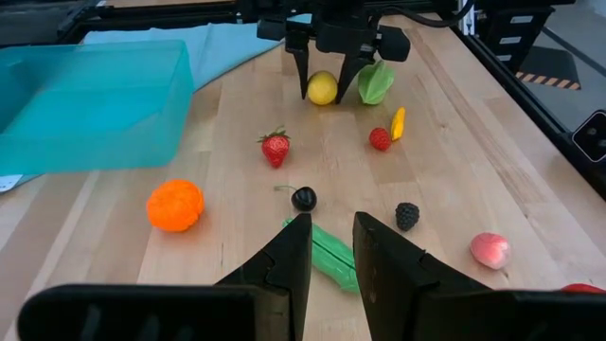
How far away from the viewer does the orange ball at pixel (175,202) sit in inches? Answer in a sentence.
It's about 10.9 in away.
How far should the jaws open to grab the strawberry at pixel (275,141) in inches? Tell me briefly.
Around 1.3 in, I'd say.
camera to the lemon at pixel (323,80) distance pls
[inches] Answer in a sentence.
It's roughly 15.8 in from the lens.
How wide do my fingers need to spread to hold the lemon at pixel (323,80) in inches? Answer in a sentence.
That'd be about 1.5 in.
